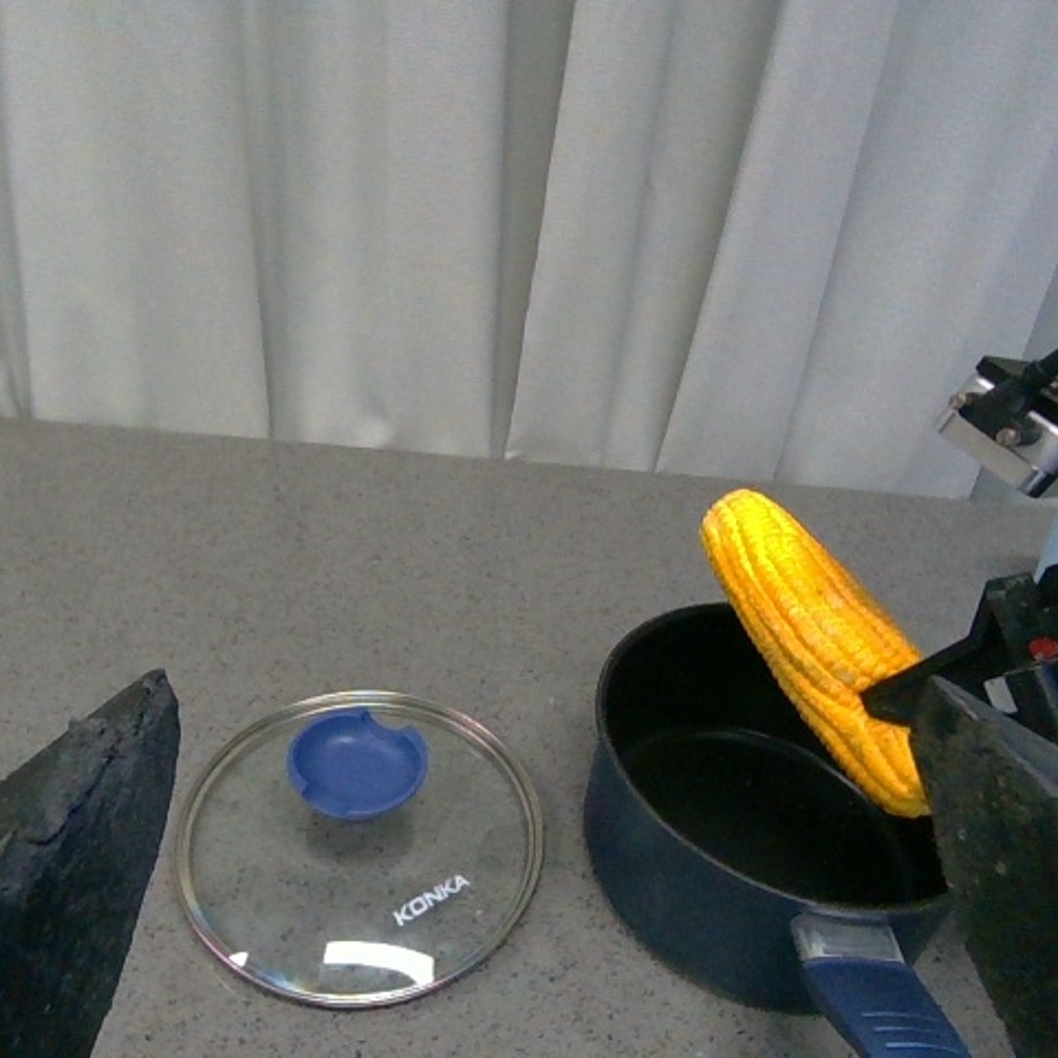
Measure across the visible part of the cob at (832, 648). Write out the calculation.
True span: about 5.1 cm
Endpoints: (783, 686), (883, 611)
Apparent span = sqrt((883 - 783)^2 + (686 - 611)^2) = 125 px
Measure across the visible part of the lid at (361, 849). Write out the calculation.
True span: about 16.6 cm
Endpoints: (177, 849), (541, 849)
Apparent span = 541 - 177 = 364 px
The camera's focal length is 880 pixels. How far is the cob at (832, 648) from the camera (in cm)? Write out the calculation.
Distance = focal length * true span / apparent span = 880 * 5.1 / 125 = 35.9 cm
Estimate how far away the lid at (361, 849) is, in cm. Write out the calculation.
Distance = focal length * true span / apparent span = 880 * 16.6 / 364 = 40.1 cm
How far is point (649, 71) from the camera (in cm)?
55.9
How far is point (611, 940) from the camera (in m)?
0.377
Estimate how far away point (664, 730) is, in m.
0.457
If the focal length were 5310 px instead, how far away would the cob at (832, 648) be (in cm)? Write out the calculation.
Distance = focal length * true span / apparent span = 5310 * 5.1 / 125 = 216.6 cm
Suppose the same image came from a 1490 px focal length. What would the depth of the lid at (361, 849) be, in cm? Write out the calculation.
Distance = focal length * true span / apparent span = 1490 * 16.6 / 364 = 68.0 cm
